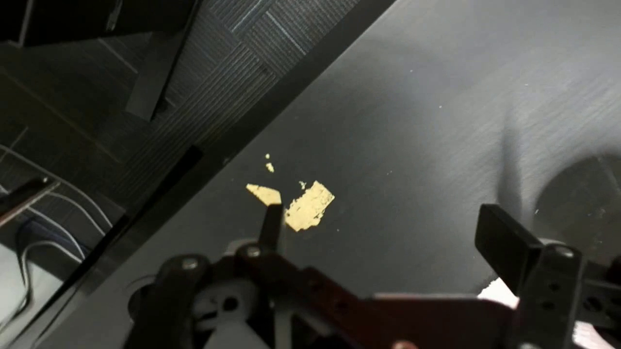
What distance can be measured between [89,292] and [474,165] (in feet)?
1.299

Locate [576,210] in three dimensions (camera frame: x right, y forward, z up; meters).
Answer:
(0.250, 0.339, -0.033)

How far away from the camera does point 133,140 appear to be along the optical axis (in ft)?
3.321

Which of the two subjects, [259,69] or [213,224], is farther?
[259,69]

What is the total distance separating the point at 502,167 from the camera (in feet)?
1.040

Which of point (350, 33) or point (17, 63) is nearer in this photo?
point (350, 33)

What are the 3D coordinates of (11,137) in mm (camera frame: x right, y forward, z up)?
(-847, 1001, 107)

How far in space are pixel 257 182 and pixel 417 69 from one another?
0.529 ft

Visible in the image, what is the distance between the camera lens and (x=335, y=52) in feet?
0.934

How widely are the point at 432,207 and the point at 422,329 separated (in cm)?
26.0

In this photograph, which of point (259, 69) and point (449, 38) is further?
point (259, 69)

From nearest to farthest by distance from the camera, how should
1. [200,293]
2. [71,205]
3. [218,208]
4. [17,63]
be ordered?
[200,293]
[218,208]
[17,63]
[71,205]

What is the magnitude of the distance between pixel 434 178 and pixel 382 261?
0.097 m

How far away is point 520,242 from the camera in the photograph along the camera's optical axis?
12.7 centimetres

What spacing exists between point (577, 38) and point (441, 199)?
163 mm

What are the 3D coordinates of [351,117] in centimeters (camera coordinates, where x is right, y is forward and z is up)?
(3.1, 29.1, 4.8)

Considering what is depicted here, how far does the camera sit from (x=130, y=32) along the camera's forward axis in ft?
1.968

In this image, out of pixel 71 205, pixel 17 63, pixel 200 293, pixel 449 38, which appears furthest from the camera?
pixel 71 205

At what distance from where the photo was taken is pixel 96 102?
96.9 centimetres

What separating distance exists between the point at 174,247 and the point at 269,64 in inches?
28.23

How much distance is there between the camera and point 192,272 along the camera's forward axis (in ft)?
0.337

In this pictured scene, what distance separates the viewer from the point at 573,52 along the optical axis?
279 mm

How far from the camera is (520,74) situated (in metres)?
0.284
